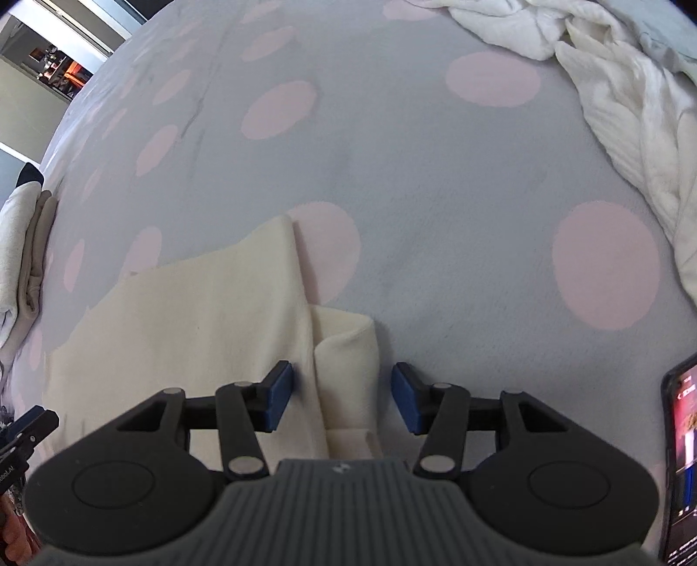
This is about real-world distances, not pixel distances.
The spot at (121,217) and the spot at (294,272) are 25.8 cm apart.
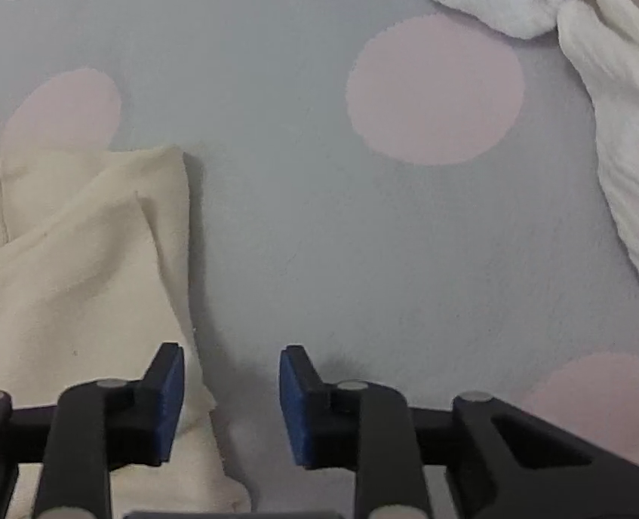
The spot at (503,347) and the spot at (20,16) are 31.6 cm apart.
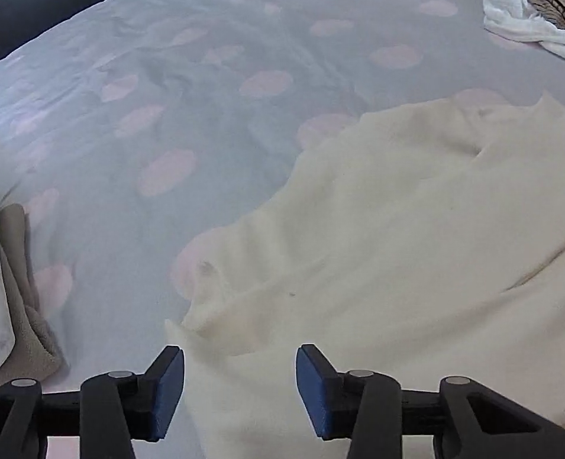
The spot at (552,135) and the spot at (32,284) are 54.2 cm apart.
